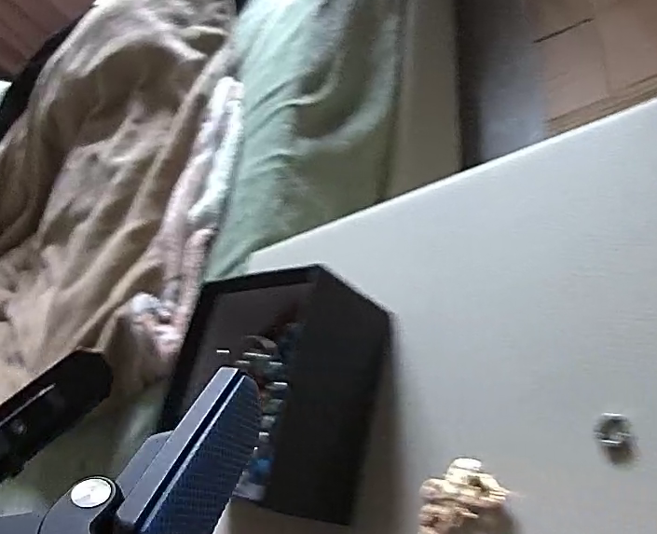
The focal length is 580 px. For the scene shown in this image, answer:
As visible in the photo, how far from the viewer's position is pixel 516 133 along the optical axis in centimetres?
93.1

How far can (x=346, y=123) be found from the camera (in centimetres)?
62.8

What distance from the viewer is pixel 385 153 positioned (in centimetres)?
66.9

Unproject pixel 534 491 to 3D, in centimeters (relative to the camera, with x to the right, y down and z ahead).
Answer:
(7.7, 9.1, 20.5)

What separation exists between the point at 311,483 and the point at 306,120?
15.99 inches

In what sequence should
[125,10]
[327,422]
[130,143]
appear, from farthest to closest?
[125,10], [130,143], [327,422]

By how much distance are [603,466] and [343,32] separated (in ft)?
2.004

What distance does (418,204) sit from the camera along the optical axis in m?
0.331

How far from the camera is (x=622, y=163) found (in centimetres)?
24.2

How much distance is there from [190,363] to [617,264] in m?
0.234

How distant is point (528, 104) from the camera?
0.942m

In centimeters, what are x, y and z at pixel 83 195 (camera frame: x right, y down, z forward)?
(-27.6, -7.2, 59.5)

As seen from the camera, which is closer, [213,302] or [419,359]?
[419,359]

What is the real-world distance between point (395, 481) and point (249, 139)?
0.397 meters

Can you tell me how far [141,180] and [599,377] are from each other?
488mm

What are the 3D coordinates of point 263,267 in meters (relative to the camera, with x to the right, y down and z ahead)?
(-0.047, 0.001, 0.411)

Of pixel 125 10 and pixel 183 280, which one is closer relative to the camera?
pixel 183 280

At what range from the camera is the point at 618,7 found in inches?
35.14

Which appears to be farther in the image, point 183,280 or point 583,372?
point 183,280

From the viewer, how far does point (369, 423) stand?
28.0 cm

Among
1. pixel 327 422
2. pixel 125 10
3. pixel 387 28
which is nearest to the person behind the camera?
pixel 327 422

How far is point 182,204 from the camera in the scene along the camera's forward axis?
0.518 meters

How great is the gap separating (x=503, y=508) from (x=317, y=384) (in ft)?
0.320
